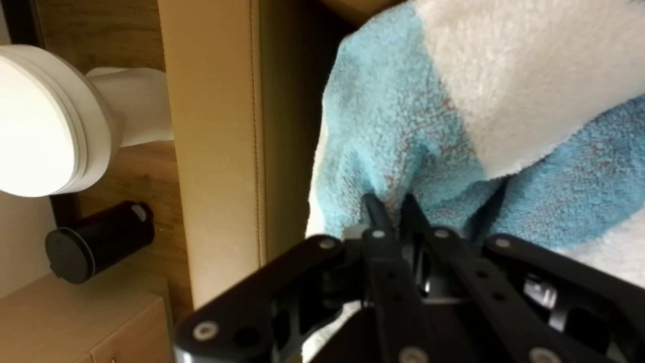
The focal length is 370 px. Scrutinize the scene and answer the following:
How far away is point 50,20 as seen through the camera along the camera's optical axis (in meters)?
1.308

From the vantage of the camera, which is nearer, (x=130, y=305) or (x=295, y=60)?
(x=295, y=60)

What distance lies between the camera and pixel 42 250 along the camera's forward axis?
1.487 m

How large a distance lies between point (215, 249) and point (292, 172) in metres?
0.110

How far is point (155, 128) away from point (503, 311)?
117.0 centimetres

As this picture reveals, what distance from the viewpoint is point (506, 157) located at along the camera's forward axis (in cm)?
15.1

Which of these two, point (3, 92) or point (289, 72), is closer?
point (289, 72)

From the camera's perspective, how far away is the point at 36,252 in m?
1.463

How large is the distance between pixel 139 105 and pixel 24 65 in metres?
0.276

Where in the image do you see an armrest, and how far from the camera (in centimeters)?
[216, 152], 33.5 centimeters

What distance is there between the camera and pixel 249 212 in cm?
34.2

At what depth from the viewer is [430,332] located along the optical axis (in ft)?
0.249

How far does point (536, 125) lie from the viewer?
14.6 centimetres

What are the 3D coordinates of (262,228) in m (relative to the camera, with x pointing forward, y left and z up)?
(0.344, 0.058, -0.043)

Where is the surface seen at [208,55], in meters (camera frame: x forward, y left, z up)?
(0.306, 0.096, 0.105)

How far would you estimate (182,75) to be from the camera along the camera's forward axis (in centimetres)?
32.3

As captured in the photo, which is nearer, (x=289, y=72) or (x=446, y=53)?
(x=446, y=53)

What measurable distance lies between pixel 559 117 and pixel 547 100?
10 millimetres
